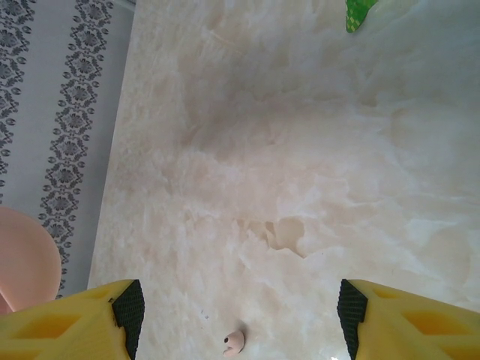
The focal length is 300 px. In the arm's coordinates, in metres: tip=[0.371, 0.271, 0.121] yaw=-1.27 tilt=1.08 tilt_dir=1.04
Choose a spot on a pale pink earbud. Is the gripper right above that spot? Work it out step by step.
Pale pink earbud: pixel (234, 341)
Going straight down, the gripper lands at: (396, 279)
Error right in the image: about -0.129 m
Error up in the image: about -0.052 m
Image right, in the arm's axes = (cos(yaw), sin(yaw)) = (cos(-1.27), sin(-1.27)) = (0.296, -0.955)
Image up, in the arm's axes = (-sin(yaw), cos(yaw)) = (0.955, 0.296)
Move = error right * image right + error up * image up = -0.129 * (0.296, -0.955) + (-0.052) * (0.955, 0.296) = (-0.088, 0.108) m
Target = tip + move = (0.371, 0.271) + (-0.088, 0.108) = (0.283, 0.379) m
Distance to move = sqrt((-0.088)^2 + 0.108^2) = 0.139 m
Lined up (within 0.02 m)? 0.139 >= 0.02, so no
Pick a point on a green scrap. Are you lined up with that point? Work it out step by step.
Green scrap: pixel (358, 14)
Going straight down, the gripper lands at: (396, 279)
Error right in the image: about 0.004 m
Error up in the image: about 0.166 m
Image right, in the arm's axes = (cos(yaw), sin(yaw)) = (cos(-1.27), sin(-1.27)) = (0.296, -0.955)
Image up, in the arm's axes = (-sin(yaw), cos(yaw)) = (0.955, 0.296)
Move = error right * image right + error up * image up = 0.004 * (0.296, -0.955) + 0.166 * (0.955, 0.296) = (0.160, 0.045) m
Target = tip + move = (0.371, 0.271) + (0.160, 0.045) = (0.531, 0.316) m
Distance to move = sqrt(0.160^2 + 0.045^2) = 0.166 m
Lined up (within 0.02 m)? 0.166 >= 0.02, so no
